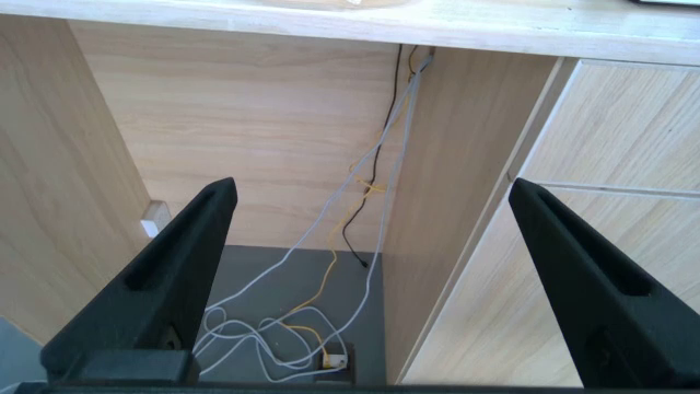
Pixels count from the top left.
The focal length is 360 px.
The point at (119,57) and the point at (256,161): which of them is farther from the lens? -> The point at (256,161).
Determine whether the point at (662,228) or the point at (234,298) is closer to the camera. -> The point at (662,228).
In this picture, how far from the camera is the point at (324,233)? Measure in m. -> Roughly 1.20 metres.
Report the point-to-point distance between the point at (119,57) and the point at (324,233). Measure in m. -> Roughly 0.72 metres.
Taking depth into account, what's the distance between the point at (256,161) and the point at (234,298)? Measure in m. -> Roughly 0.45 metres.
